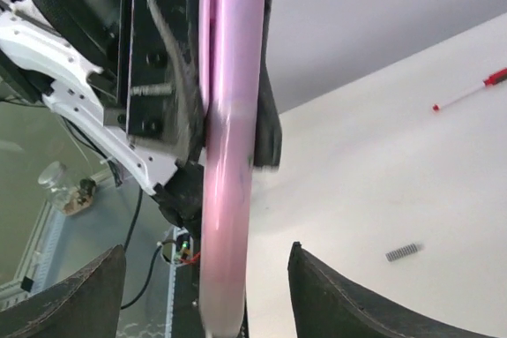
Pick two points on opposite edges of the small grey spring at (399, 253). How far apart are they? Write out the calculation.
Physical size ≈ 4.1 cm
Endpoints: (386, 258), (419, 246)
Size in the image = √((419 − 386)² + (258 − 246)²) = 35 px
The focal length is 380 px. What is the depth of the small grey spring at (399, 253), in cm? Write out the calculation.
Depth = focal length × physical size ÷ size in the image = 380 × 4.1 ÷ 35 = 44.5 cm
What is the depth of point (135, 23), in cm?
16.5
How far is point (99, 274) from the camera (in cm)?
11.2
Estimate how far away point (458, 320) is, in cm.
39.3
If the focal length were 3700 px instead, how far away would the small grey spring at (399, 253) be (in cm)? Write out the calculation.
Depth = focal length × physical size ÷ size in the image = 3700 × 4.1 ÷ 35 = 433.4 cm
